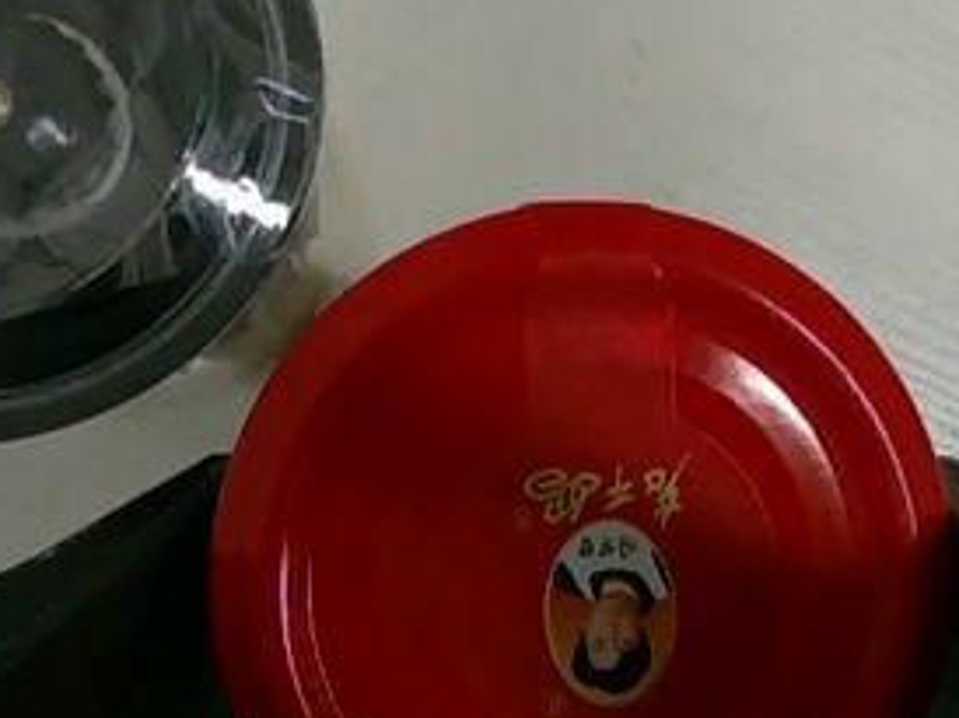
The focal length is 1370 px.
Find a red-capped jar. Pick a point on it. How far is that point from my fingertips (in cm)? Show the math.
Where the fingertips would meet: at (582, 490), depth: about 14.9 cm
Red-capped jar: at (586, 513), depth: about 11.9 cm
Forward = object depth - fingertip depth = 11.9 - 14.9 = -3.0 cm
Right of the fingertips: about 0.1 cm
Down from the fingertips: about -0.1 cm
Distance = sqrt(forward^2 + right^2 + down^2) = sqrt((-3.0)^2 + 0.1^2 + (-0.1)^2) = 3.0 cm
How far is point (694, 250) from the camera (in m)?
0.122
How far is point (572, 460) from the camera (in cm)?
11.9
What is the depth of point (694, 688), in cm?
11.8
